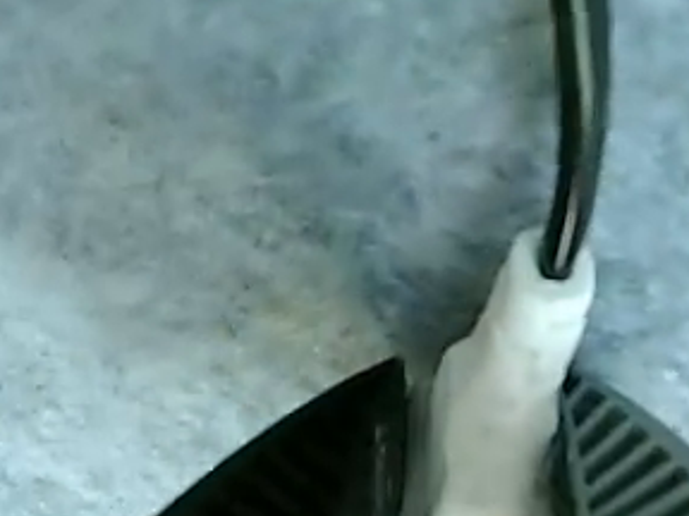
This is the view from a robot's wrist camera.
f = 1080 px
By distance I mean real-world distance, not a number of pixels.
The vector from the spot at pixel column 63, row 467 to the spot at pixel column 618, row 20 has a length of 12.7 cm.
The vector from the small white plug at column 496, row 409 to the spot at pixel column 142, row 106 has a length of 4.6 cm.
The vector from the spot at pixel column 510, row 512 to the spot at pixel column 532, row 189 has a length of 4.0 cm.
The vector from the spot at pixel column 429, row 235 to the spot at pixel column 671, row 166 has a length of 2.6 cm.
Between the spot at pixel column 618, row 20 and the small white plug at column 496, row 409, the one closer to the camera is the spot at pixel column 618, row 20.
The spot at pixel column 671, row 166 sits 9.1 cm from the camera.
